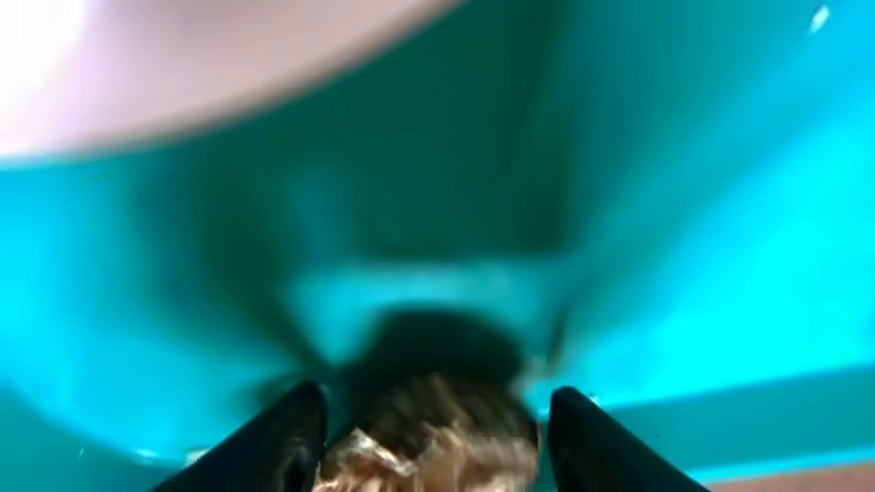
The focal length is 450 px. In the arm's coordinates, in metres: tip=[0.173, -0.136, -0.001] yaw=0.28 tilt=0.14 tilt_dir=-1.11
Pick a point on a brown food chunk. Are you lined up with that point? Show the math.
Brown food chunk: at (431, 438)
Spot straight below the gripper: (435, 404)
Error right in the picture: about -0.001 m
Error up in the picture: about 0.001 m
Picture right, in the arm's axes = (cos(yaw), sin(yaw)) = (cos(0.28), sin(0.28)) = (0.961, 0.276)
Picture up, in the arm's axes = (-sin(yaw), cos(yaw)) = (-0.276, 0.961)
Move = error right * picture right + error up * picture up = -0.001 * (0.961, 0.276) + 0.001 * (-0.276, 0.961) = (-0.001, 0.001) m
Target = tip + move = (0.173, -0.136) + (-0.001, 0.001) = (0.172, -0.135) m
Length of the move = sqrt((-0.001)^2 + 0.001^2) = 0.001 m
Lined up (within 0.02 m)? 0.001 < 0.02, so yes
